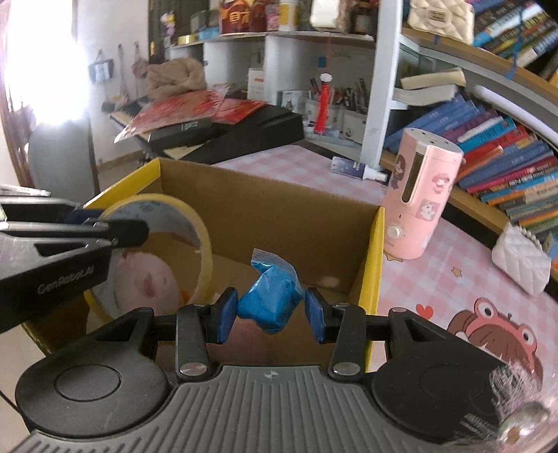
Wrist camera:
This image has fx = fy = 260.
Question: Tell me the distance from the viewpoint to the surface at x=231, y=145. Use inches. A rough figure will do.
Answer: The camera sees the surface at x=231, y=145 at a depth of 22 in.

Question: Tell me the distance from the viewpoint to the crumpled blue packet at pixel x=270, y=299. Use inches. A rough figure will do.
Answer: The camera sees the crumpled blue packet at pixel x=270, y=299 at a depth of 5 in.

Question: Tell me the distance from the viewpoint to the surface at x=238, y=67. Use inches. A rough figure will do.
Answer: The camera sees the surface at x=238, y=67 at a depth of 39 in.

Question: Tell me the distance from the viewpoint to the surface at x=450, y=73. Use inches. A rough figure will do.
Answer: The camera sees the surface at x=450, y=73 at a depth of 13 in.

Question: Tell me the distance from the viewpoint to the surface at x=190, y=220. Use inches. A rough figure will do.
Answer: The camera sees the surface at x=190, y=220 at a depth of 6 in.

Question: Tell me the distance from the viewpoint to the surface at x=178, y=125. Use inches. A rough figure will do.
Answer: The camera sees the surface at x=178, y=125 at a depth of 23 in.

